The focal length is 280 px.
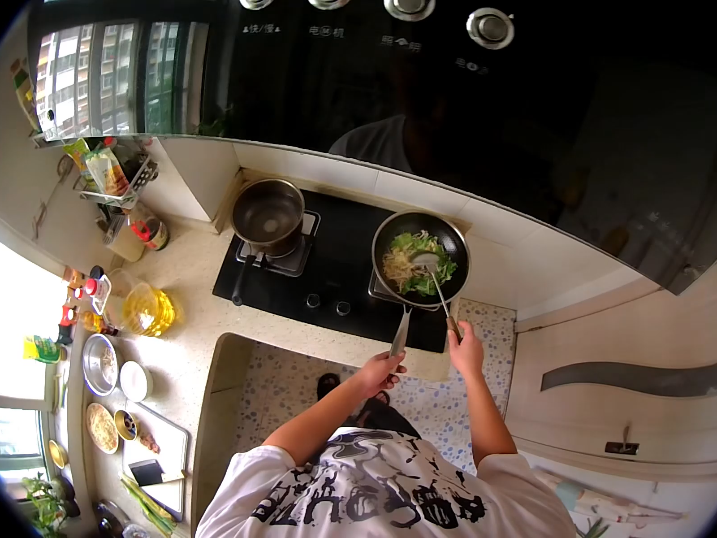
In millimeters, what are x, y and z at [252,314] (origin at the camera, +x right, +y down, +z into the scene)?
(-328, 141, 808)

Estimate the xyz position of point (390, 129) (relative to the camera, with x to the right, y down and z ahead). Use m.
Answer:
(0.053, -0.239, 0.430)

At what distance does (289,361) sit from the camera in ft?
4.882

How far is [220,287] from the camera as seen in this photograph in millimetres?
815

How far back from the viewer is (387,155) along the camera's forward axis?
0.427 m

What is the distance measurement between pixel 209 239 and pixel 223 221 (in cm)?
8.5

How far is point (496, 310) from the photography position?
1827 mm

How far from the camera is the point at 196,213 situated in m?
0.771

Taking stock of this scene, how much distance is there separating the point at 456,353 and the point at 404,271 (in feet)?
0.967

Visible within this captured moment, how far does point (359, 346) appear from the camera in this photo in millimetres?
807

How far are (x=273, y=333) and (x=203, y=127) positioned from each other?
113.1cm

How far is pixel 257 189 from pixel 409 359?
70.5 centimetres

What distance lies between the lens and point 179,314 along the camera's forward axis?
0.779 m

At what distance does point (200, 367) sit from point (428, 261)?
2.528 ft

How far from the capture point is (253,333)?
785 mm

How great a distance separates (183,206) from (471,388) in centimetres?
94.5

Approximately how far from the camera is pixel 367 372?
559mm

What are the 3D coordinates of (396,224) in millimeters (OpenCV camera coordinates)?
(114, -135, 824)
